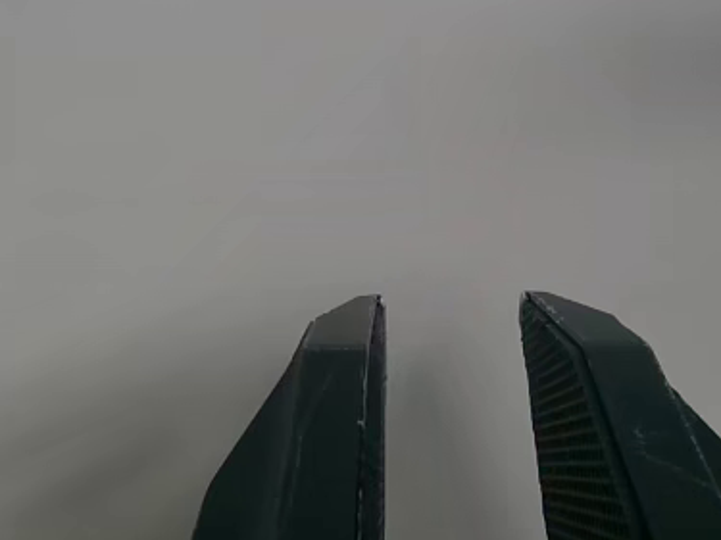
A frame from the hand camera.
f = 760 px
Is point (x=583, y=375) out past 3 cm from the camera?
yes
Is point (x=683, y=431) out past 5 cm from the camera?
yes
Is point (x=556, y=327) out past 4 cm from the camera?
yes
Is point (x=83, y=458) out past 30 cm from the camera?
no
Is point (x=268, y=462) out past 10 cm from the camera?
no
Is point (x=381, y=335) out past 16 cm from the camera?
no
